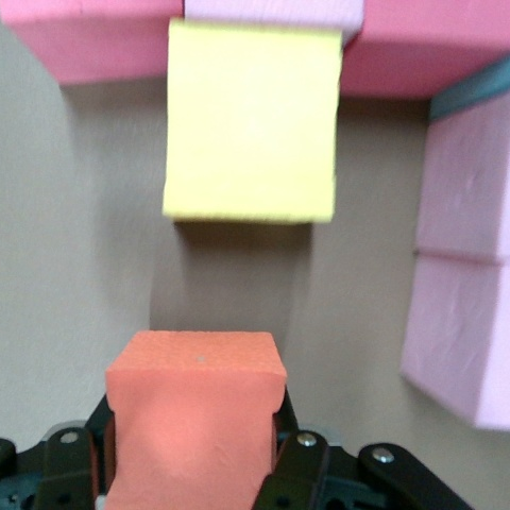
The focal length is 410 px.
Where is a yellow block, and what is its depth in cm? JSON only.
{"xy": [253, 90], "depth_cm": 13.9}
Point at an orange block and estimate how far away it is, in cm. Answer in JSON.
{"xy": [193, 397], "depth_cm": 12.7}
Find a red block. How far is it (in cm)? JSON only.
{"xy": [415, 47], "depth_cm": 14.8}
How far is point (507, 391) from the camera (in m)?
0.156
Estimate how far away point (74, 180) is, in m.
0.194
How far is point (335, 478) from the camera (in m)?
0.103
